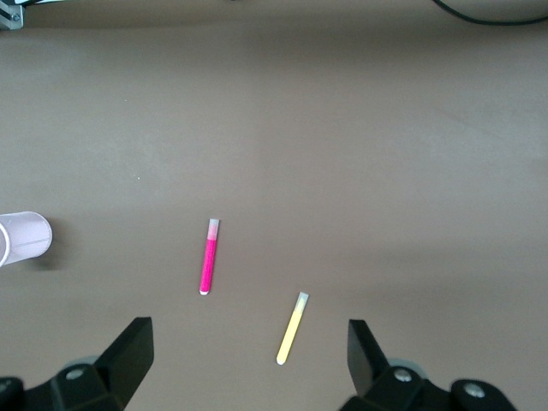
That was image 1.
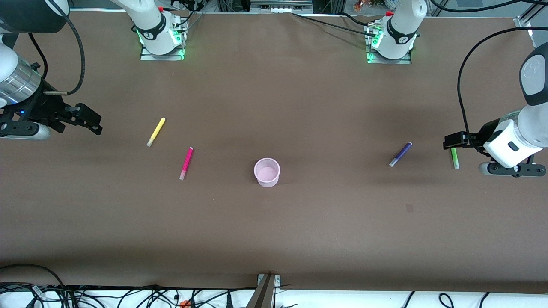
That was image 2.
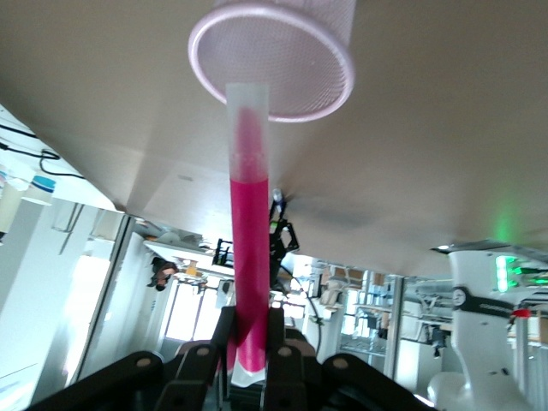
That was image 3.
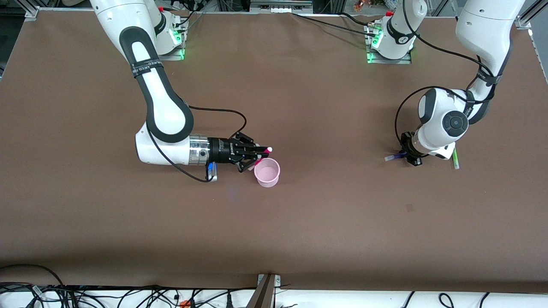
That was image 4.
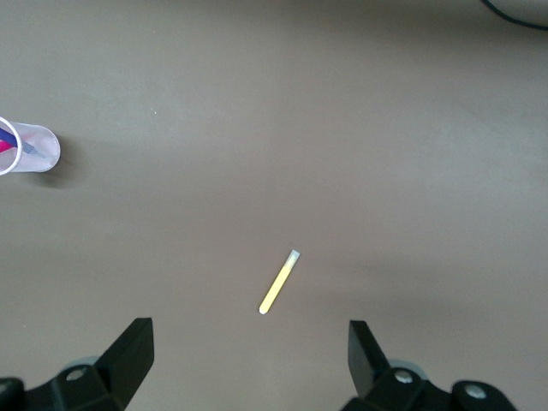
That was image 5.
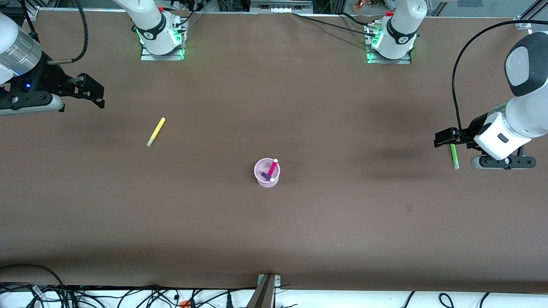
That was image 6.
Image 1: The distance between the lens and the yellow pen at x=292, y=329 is 581 millimeters.
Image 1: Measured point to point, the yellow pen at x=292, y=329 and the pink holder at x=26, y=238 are 458 millimeters apart.
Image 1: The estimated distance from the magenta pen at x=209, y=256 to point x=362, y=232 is 267 millimeters.
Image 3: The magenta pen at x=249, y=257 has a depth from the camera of 132 millimeters.
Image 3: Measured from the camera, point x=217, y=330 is 135 millimeters away.
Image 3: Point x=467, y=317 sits 772 millimeters from the camera.
